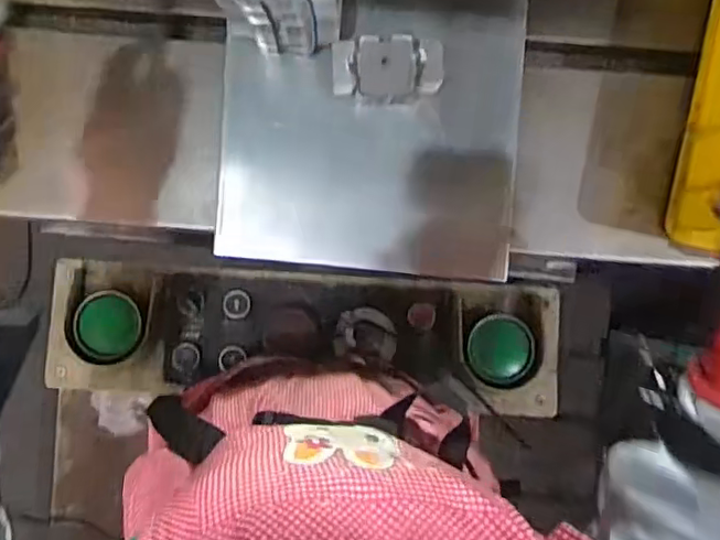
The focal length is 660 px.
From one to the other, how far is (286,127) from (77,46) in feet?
0.637

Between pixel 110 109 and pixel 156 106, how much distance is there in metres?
0.041

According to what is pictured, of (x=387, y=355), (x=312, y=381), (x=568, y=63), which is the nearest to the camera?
(x=312, y=381)

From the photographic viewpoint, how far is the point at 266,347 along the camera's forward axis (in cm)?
71.3

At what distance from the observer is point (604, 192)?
0.613 metres

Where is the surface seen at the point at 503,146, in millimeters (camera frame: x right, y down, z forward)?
(129, -112, 601)

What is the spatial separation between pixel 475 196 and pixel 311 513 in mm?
376

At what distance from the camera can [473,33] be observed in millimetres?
587

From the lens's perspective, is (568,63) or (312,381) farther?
(568,63)

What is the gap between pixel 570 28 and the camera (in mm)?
597

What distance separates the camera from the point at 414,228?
600 millimetres

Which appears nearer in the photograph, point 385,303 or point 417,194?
point 417,194

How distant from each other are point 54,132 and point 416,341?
42.0 centimetres

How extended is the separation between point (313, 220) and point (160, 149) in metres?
0.154

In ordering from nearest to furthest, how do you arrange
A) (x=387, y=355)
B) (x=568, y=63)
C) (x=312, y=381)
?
1. (x=312, y=381)
2. (x=568, y=63)
3. (x=387, y=355)

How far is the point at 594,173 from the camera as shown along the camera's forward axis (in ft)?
2.009

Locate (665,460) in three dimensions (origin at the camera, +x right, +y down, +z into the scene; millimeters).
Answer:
(185, 116, 412)

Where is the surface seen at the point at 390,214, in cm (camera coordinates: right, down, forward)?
(2.8, -5.1, 59.9)

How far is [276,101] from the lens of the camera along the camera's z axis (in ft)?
1.922

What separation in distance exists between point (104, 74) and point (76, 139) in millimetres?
63

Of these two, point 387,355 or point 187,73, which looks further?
point 387,355

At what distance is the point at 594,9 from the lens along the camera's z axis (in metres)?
0.596

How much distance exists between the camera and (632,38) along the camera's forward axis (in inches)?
23.60
